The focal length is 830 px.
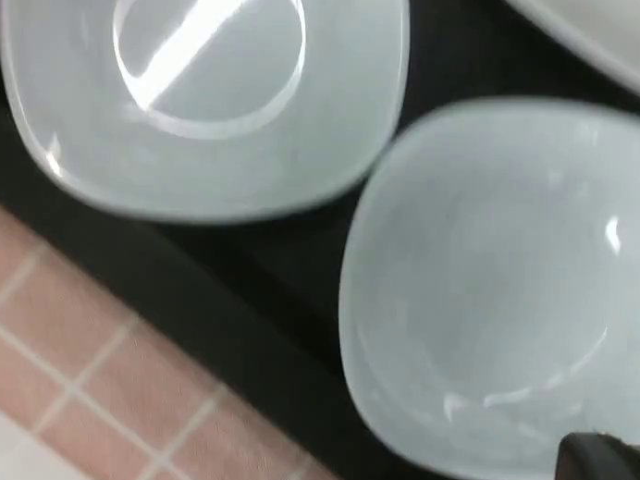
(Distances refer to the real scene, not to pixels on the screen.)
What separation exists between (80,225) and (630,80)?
0.19 meters

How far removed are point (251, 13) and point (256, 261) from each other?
0.08 meters

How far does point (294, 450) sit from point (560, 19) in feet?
0.56

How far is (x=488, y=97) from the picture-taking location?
293 mm

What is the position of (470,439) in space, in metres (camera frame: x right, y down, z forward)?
(0.051, 0.068, 0.283)

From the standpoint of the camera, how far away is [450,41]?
0.29 meters

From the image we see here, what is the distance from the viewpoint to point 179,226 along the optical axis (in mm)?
270

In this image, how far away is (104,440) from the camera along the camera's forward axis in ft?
0.93

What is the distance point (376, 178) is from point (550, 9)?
8.6 centimetres

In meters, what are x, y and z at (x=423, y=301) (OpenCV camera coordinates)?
(0.035, 0.021, 0.286)

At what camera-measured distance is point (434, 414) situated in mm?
283

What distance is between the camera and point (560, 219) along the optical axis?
290 millimetres

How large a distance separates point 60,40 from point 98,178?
1.78 inches

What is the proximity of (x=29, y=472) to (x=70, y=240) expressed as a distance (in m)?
0.07

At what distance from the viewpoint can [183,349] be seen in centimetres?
26.0

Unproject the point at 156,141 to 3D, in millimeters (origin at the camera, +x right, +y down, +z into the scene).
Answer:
(-53, -32, 273)

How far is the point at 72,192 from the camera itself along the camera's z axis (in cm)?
25.5

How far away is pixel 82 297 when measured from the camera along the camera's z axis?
28.2 cm
